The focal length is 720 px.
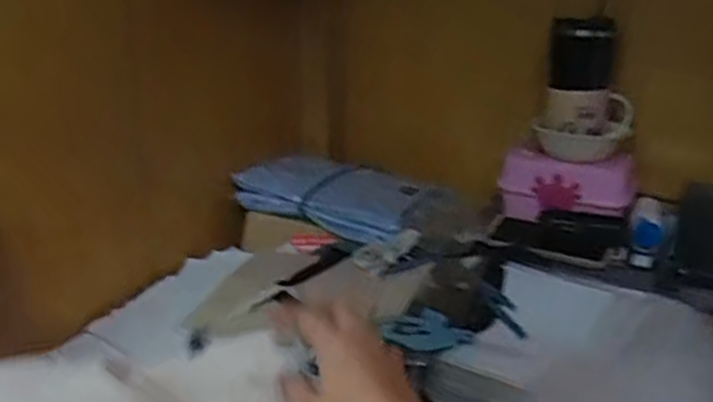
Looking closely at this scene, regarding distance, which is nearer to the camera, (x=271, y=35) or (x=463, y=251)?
(x=463, y=251)

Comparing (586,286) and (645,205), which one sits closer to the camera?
(586,286)

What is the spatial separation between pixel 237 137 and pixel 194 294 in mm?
489

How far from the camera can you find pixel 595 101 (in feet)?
3.093

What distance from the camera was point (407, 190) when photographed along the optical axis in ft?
3.420

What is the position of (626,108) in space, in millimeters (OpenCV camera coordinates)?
(369, -126, 981)

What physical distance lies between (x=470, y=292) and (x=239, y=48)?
593 millimetres

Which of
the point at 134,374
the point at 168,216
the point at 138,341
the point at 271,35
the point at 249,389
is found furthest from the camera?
the point at 271,35

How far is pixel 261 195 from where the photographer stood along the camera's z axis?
1.036 metres

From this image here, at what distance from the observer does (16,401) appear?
0.401 m

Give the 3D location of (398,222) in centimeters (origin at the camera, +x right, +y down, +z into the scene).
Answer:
(5.5, 2.8, 94.3)

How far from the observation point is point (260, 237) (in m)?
1.053

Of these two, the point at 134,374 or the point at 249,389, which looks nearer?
the point at 134,374

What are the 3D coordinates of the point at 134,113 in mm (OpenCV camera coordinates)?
(-285, -112, 919)

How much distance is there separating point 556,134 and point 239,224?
46.6cm

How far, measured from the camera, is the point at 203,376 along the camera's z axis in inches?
20.82

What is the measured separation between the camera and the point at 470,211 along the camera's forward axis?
3.328ft

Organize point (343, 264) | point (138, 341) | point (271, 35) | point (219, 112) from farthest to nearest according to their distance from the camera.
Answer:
point (219, 112) → point (271, 35) → point (343, 264) → point (138, 341)

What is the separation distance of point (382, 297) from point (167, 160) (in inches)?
13.54

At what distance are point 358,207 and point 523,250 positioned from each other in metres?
0.226

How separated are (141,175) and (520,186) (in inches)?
20.20

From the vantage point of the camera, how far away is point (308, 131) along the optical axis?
4.159ft

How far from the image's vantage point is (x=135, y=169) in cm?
95.5
